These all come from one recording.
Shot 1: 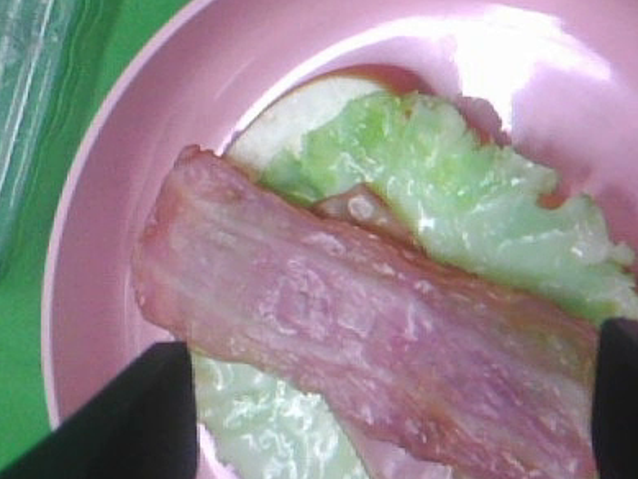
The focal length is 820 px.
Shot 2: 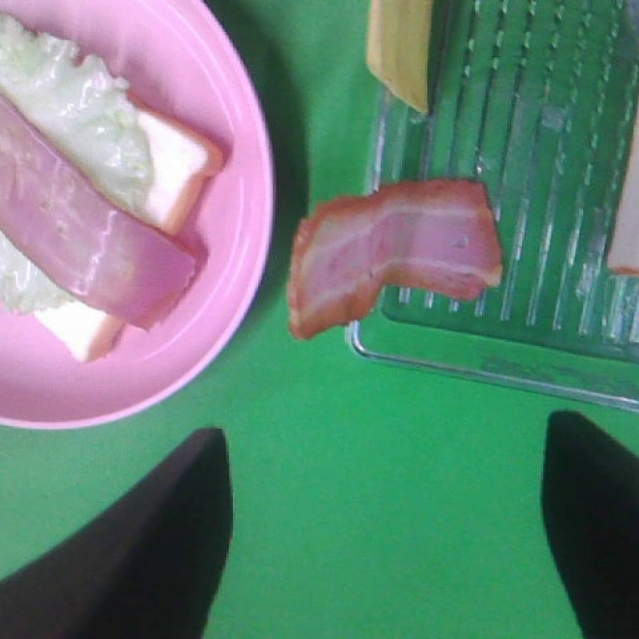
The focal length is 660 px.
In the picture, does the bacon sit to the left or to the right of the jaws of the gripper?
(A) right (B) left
B

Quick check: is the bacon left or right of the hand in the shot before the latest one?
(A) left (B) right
B

